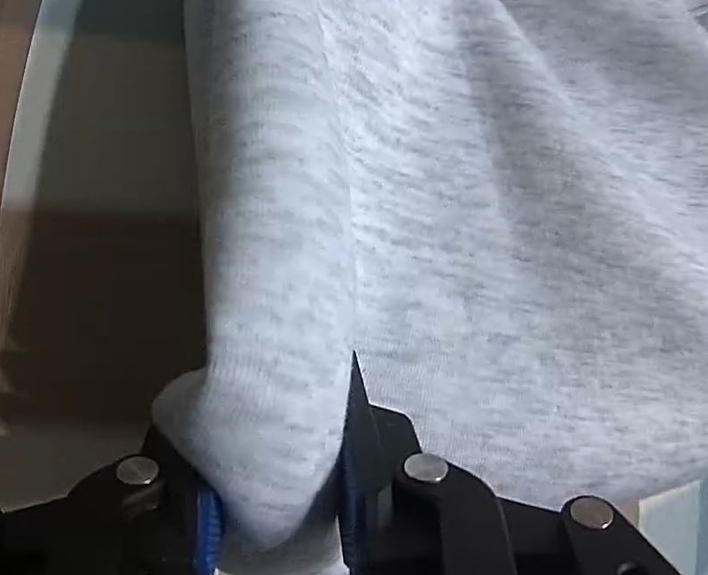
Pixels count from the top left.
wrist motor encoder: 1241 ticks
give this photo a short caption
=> gripper pinching a fold of cloth
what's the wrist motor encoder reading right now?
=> the wrist motor encoder reads 1241 ticks.
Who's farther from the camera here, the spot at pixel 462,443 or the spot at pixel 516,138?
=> the spot at pixel 516,138
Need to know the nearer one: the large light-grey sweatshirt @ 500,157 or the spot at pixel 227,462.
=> the spot at pixel 227,462
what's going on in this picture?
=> a black gripper with blue pads is pinching a fold of heathered light grey fabric above a surface with brown, cream and bluish patches.
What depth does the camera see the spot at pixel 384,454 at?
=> around 9.1 cm
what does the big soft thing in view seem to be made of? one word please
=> fabric
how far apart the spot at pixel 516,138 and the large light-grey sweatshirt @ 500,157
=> around 1.1 cm
